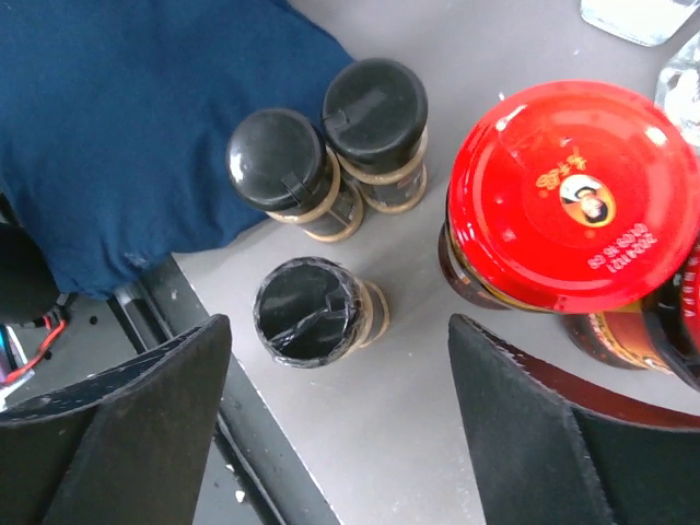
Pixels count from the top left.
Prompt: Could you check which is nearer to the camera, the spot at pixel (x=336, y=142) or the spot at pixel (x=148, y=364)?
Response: spot at pixel (x=148, y=364)

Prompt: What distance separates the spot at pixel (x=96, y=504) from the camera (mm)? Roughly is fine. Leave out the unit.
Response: 69

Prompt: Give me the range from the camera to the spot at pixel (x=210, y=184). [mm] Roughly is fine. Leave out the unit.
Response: 246

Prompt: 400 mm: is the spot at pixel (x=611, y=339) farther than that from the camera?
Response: no

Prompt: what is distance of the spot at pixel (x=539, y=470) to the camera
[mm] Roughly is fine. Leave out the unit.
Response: 80

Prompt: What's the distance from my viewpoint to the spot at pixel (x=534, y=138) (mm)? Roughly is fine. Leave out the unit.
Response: 118

